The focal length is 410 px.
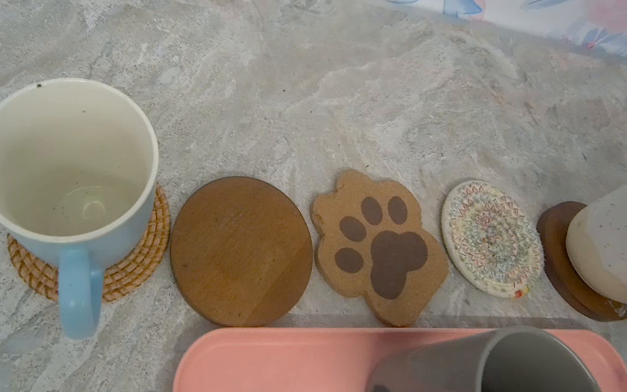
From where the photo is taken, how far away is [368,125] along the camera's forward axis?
41.2cm

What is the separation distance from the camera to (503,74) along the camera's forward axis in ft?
1.71

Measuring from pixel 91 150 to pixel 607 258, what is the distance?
412mm

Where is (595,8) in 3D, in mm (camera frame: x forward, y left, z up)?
(592, -369, 235)

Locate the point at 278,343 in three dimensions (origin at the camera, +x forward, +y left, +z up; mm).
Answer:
(293, 27, -98)

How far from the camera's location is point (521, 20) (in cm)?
59.2

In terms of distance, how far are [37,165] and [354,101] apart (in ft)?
0.95

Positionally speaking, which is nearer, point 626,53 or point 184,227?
point 184,227

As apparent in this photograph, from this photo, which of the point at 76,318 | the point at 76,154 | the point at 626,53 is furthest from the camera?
the point at 626,53

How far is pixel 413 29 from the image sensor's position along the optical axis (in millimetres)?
497

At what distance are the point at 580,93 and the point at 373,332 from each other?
0.44 metres

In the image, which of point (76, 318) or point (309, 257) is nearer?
point (76, 318)

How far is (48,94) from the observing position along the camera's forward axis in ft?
0.63

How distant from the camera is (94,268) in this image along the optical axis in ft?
0.69

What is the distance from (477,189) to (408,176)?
69mm

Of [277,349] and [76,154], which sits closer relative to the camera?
[76,154]

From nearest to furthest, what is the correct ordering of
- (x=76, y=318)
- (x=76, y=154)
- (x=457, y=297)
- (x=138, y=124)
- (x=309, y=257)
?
(x=76, y=318)
(x=138, y=124)
(x=76, y=154)
(x=309, y=257)
(x=457, y=297)

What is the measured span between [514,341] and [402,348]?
0.10 m

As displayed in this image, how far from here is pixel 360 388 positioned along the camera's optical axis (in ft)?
1.00

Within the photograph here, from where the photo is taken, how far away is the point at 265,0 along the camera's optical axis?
1.400 ft

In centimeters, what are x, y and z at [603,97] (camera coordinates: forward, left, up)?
(57.8, -36.6, 12.0)

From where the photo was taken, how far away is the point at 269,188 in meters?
0.33

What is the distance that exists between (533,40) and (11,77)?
60.6 centimetres
